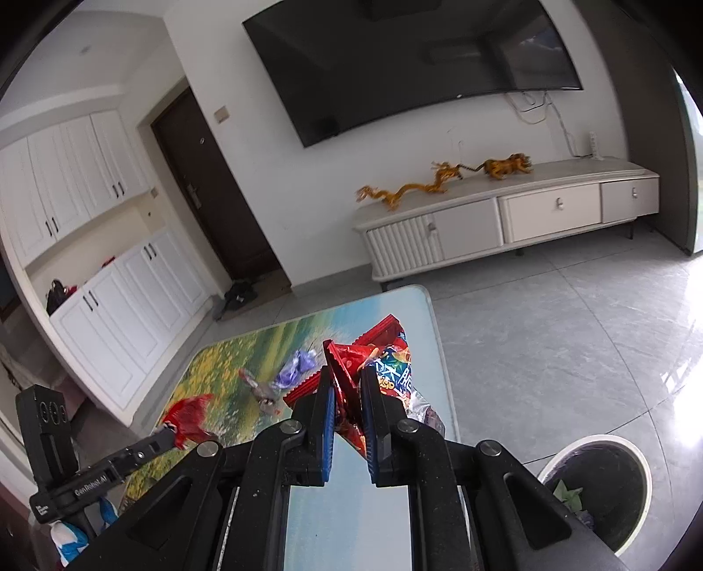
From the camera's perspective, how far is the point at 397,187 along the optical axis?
48.99 inches

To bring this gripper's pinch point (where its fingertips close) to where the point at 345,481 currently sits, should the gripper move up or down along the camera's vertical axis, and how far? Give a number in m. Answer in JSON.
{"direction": "down", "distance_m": 0.147}

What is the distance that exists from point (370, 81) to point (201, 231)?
2.030 m

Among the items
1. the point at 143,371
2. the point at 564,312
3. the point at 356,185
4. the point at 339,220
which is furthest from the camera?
the point at 143,371

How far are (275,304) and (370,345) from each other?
1.771 meters

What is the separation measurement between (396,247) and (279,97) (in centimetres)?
98.9

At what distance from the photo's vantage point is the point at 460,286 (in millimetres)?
1177

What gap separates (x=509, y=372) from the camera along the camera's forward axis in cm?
72.9

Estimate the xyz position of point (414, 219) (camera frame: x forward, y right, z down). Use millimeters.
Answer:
(1057, 276, -358)

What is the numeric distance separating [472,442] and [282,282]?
1.813m

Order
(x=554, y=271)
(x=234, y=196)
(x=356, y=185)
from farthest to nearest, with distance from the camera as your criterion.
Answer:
1. (x=234, y=196)
2. (x=356, y=185)
3. (x=554, y=271)

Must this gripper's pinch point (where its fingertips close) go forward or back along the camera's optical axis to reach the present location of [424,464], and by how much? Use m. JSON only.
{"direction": "back", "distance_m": 0.069}

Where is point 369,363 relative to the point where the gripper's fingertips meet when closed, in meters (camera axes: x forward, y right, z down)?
(0.013, 0.011, -0.006)

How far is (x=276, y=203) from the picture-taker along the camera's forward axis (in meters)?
1.417

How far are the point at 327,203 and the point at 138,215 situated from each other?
2015 mm

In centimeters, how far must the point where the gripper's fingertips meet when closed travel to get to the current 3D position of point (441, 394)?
19.8

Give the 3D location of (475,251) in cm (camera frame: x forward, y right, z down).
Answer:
(109.7, 57.4, -24.6)

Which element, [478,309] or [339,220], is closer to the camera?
[478,309]

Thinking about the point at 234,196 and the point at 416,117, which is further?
the point at 234,196

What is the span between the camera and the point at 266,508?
0.048 m

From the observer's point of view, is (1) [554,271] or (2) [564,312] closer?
(2) [564,312]

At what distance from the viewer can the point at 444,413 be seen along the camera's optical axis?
0.262 meters

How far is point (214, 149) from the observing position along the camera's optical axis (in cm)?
179.5

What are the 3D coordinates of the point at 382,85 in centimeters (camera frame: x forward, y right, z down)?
(91.2, 15.7, -99.3)

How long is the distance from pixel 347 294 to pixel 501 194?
974mm

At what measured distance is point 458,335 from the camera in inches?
37.53

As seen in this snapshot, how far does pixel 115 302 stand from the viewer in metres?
1.439
